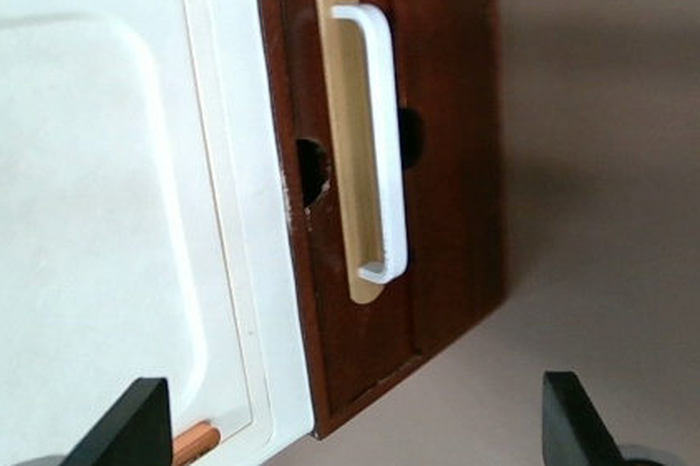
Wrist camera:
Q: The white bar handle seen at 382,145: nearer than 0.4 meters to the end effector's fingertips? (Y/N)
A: Y
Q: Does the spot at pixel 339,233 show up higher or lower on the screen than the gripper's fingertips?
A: higher
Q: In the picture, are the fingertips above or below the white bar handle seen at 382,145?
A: below
